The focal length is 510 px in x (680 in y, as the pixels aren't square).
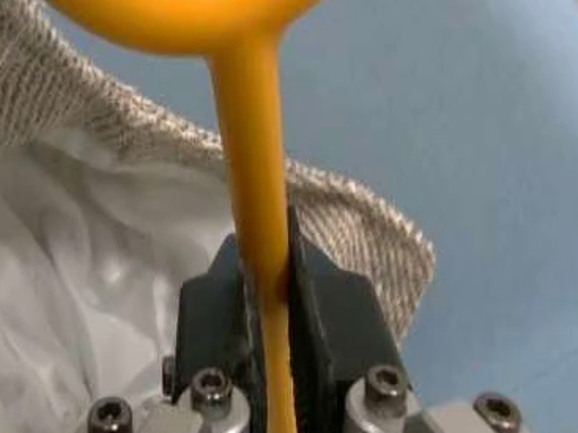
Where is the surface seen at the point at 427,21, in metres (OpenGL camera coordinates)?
(0.116, 0.124, -0.468)

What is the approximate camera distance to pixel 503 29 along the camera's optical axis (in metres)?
0.47

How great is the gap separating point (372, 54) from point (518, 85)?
126mm

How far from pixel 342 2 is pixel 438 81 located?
0.328ft

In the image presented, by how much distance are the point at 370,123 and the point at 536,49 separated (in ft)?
0.46

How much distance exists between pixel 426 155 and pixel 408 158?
0.050 ft

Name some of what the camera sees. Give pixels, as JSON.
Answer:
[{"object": "yellow hanger", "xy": [248, 131]}]

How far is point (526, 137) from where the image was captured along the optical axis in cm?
48.8

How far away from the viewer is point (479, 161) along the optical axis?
49.9cm

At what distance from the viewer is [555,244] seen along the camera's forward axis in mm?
503

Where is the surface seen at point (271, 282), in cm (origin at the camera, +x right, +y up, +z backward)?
(-0.4, -1.2, -12.1)

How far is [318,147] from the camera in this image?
51.0 centimetres

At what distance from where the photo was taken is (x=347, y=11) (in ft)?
1.55

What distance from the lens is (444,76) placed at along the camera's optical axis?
1.575 feet

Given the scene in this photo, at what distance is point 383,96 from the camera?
49.0 cm
